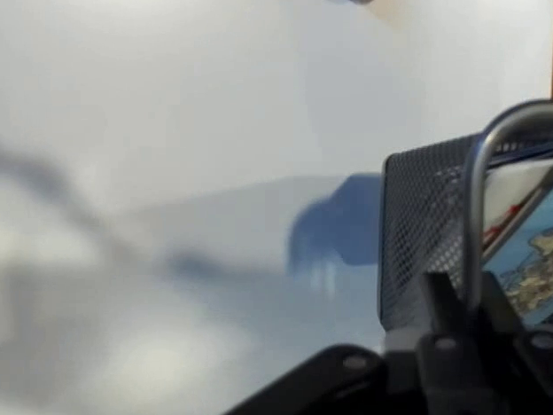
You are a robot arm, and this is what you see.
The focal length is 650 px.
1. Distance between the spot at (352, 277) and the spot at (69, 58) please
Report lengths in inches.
5.8
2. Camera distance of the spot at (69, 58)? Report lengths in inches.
9.9
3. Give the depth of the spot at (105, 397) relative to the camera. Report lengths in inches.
10.8
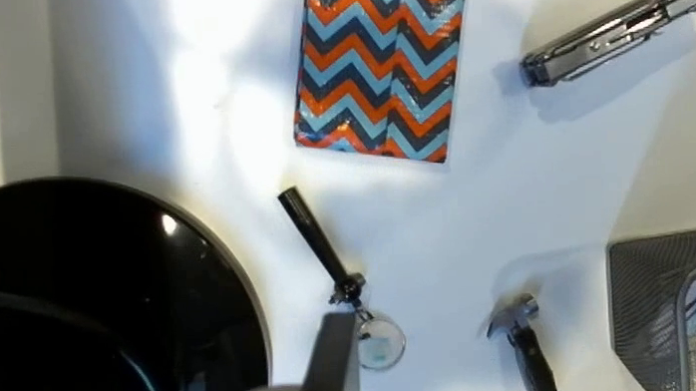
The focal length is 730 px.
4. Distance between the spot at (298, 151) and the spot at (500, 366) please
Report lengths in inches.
6.7
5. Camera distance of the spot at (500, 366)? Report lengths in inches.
16.3
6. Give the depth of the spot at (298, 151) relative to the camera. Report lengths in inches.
15.1
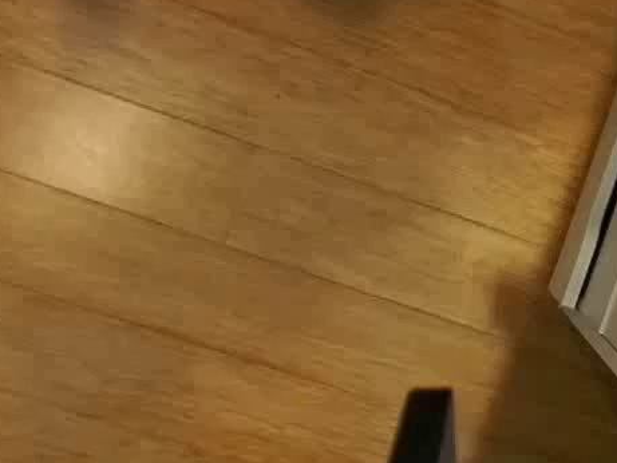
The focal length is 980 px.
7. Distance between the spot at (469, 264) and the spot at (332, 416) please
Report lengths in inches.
10.9
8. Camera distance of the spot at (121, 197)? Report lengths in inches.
52.8
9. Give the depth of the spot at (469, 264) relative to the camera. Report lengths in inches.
51.1
